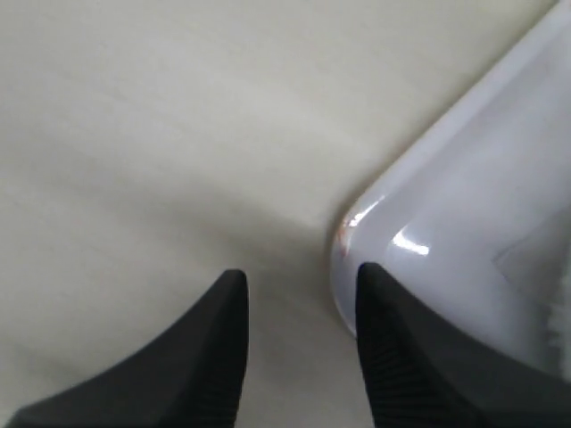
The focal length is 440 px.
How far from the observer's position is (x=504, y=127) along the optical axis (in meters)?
0.151

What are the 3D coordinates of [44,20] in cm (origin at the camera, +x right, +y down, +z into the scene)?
(-7.8, -5.7, 14.4)

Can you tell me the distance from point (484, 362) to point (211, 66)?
11.9cm

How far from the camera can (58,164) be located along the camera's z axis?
145 millimetres

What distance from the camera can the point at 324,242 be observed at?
150mm

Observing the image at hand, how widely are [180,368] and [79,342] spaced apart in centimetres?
9.5

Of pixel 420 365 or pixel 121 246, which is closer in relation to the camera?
pixel 420 365

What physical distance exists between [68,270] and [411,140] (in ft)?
0.400

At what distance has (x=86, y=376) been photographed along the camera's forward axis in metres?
0.146

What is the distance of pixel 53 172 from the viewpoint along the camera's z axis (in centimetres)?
14.5

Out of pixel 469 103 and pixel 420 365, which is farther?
pixel 469 103

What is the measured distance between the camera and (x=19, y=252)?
14.5 centimetres

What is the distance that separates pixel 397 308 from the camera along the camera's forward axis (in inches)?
3.53

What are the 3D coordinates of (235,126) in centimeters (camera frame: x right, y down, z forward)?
(-1.6, -2.4, 14.8)

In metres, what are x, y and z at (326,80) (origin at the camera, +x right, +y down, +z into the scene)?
(0.014, -0.039, 0.149)

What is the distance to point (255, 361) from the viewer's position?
0.149m

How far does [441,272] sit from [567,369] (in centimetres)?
5.7

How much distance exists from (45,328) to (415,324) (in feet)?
0.399

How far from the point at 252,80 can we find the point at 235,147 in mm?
23

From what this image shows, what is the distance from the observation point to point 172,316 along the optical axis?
0.484ft

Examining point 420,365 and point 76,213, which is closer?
point 420,365
